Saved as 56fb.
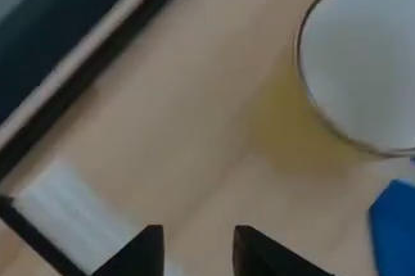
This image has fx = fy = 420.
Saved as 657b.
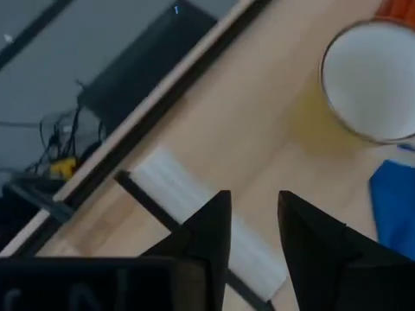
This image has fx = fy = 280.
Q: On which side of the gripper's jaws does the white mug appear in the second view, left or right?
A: Right
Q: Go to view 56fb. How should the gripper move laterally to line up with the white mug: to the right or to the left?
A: Right
